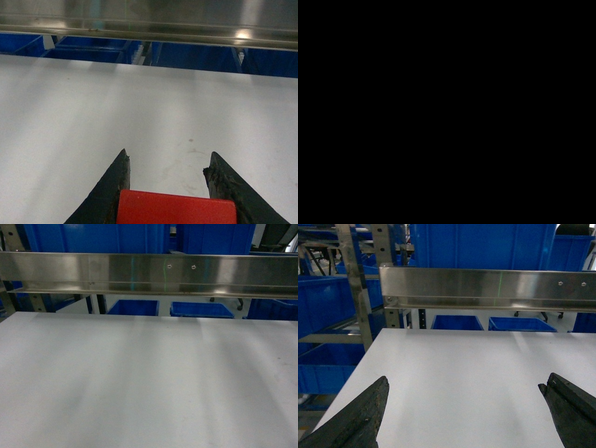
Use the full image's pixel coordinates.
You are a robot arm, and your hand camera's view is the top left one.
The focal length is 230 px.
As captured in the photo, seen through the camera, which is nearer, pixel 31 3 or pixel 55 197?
pixel 55 197

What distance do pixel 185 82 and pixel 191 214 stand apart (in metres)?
0.40

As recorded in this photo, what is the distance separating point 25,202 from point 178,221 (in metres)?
0.30

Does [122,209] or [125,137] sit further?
[125,137]

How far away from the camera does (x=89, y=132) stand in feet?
1.21

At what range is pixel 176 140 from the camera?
14.07 inches

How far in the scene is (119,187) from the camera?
0.239 ft

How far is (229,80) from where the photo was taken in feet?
1.47

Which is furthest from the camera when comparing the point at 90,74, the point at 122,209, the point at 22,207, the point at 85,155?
the point at 90,74

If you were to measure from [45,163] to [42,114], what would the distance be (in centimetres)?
10.2

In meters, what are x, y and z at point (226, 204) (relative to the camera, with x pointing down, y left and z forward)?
(0.029, -0.024, 0.074)

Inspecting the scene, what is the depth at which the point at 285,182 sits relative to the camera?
12.10 inches

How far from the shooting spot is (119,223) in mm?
71

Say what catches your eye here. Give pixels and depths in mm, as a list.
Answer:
- magnetic block (175, 216): 64 mm
- white table (44, 112): 400 mm

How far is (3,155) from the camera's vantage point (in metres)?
0.34

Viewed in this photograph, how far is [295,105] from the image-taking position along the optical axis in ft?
1.32

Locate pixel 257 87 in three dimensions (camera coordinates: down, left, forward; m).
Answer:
(-0.046, -0.203, 0.433)

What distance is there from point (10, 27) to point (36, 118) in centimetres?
18.6
